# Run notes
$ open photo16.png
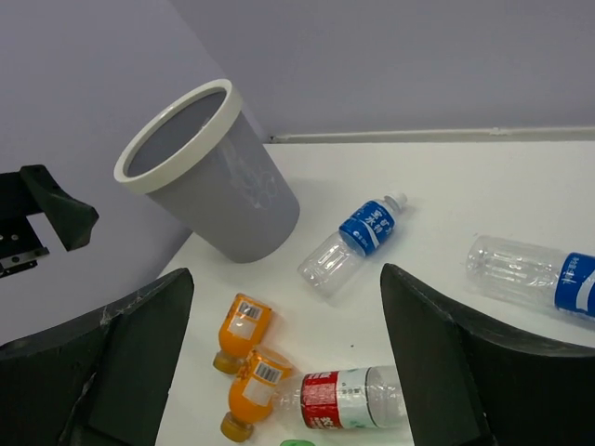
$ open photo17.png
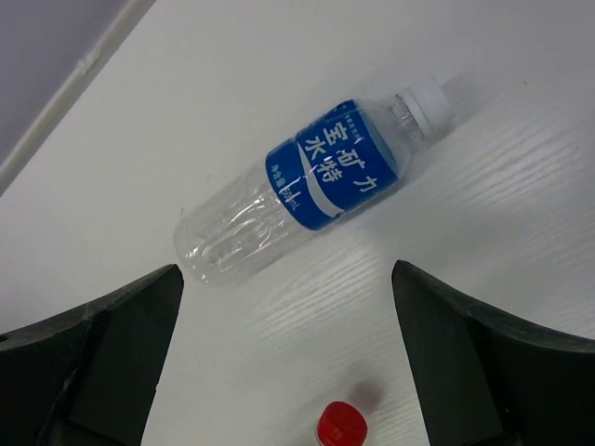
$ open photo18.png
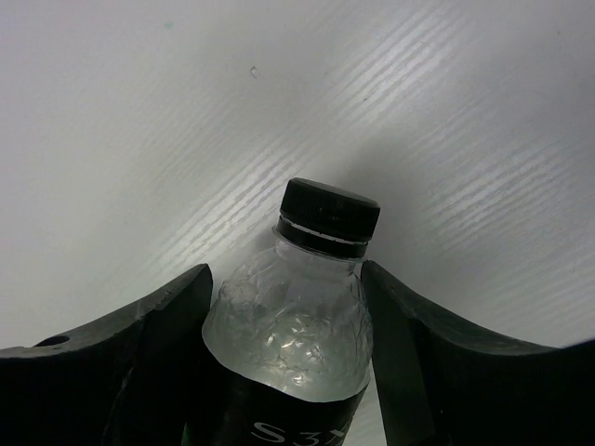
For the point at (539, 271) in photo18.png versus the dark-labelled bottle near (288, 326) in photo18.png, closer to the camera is the dark-labelled bottle near (288, 326) in photo18.png.
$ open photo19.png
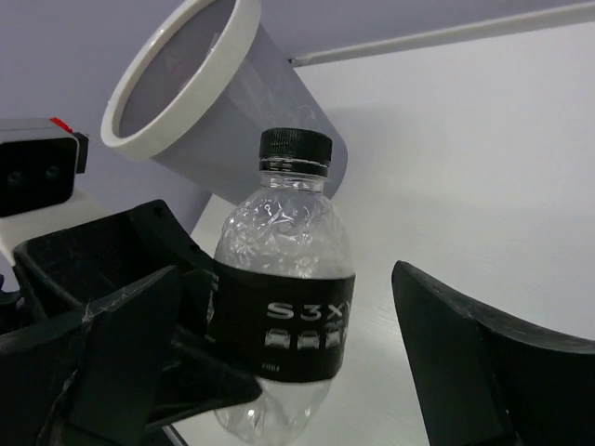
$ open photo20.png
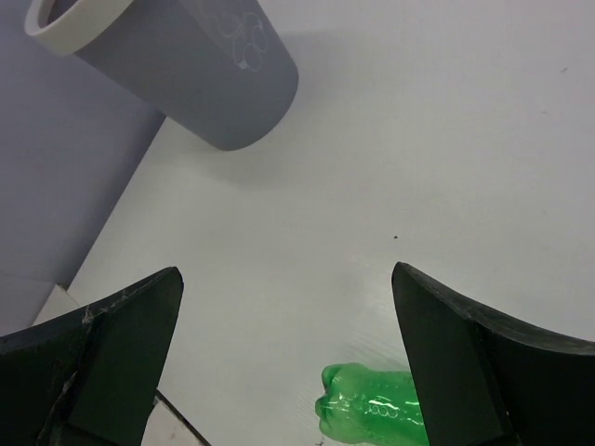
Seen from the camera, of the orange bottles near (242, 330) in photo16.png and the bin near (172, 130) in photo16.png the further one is the bin.
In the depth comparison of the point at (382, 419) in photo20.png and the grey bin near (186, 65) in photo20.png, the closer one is the point at (382, 419) in photo20.png.
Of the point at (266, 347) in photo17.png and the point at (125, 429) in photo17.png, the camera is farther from the point at (266, 347) in photo17.png.
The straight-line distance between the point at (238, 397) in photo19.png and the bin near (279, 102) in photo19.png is 37 centimeters.
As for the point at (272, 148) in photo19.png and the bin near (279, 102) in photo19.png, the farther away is the bin near (279, 102) in photo19.png.
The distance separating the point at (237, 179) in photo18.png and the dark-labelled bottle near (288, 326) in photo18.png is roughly 8 centimeters.
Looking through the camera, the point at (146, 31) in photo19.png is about 65 centimeters away.
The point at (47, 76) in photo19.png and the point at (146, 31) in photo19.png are 19 centimeters apart.
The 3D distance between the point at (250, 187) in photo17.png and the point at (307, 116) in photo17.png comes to 8 centimeters.
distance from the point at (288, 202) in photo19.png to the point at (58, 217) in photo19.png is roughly 13 centimeters
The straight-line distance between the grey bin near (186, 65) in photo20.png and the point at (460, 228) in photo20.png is 35 centimeters.
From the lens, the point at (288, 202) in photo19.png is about 16 centimeters away.
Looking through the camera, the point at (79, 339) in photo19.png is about 8 centimeters away.
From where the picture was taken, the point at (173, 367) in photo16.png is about 13 centimeters away.
